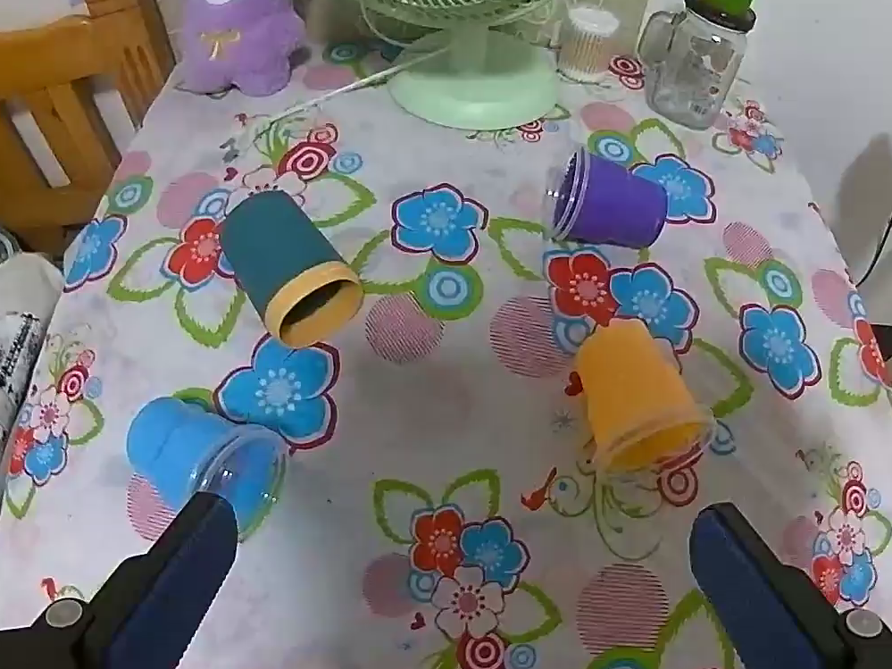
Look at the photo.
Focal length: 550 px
Query: Say the orange cup at pixel x=645, y=417 is blown leftward. Does it drift toward the middle or the edge of the image?
Result: The middle
Query: In a mirrored copy of this image, which would be further left, the orange cup at pixel x=645, y=417 or the blue cup at pixel x=184, y=449?
Result: The orange cup
Query: If a text caption were centered exactly between the blue cup at pixel x=184, y=449 and the purple cup at pixel x=600, y=203, on which side of the caption would the purple cup at pixel x=600, y=203 be: left or right?
Result: Right
Query: Would a small pan to the left move the purple cup at pixel x=600, y=203 closer to the edge of the picture?
Result: Yes
